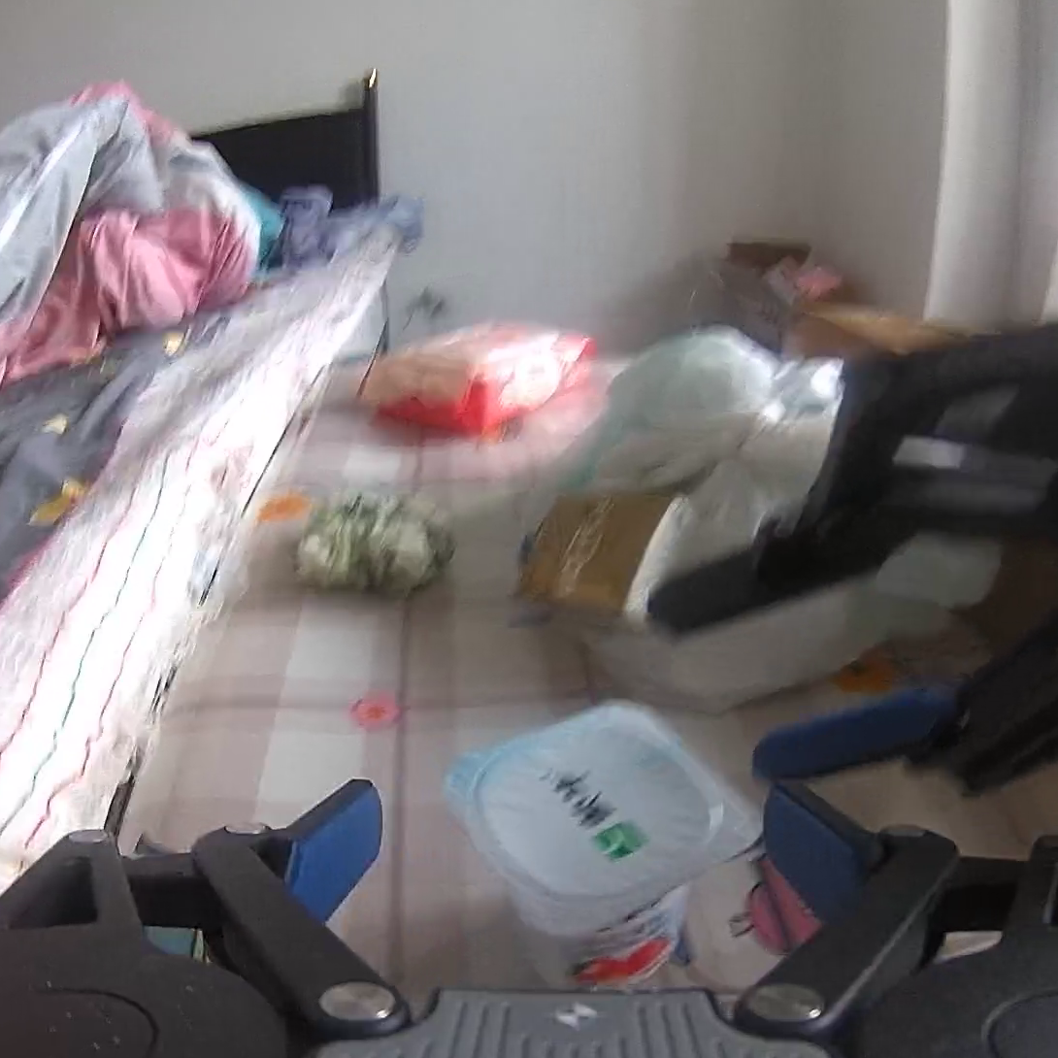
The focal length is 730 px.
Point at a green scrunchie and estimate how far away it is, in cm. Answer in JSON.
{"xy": [377, 544], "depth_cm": 34.6}
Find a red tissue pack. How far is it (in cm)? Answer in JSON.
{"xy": [483, 383], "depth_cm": 52.7}
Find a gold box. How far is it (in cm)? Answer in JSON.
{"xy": [605, 548], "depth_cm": 30.6}
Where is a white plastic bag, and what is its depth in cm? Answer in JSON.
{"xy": [711, 408], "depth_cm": 32.5}
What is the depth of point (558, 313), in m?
2.012
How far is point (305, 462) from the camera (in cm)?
48.9
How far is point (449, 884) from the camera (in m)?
0.225
